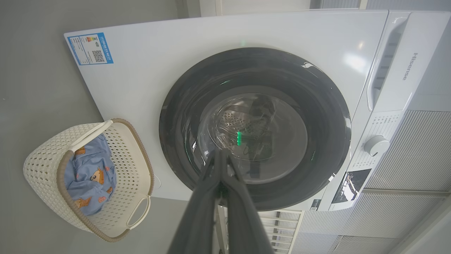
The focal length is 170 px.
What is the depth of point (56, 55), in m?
0.370
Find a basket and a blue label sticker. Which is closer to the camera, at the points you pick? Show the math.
Basket: at (46, 162), depth ≈ 30.1 cm
Blue label sticker: at (88, 44), depth ≈ 36.9 cm
Comparison: 30.1 < 36.9
Closer to the camera: basket
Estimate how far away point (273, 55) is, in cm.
31.3
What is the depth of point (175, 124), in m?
0.420
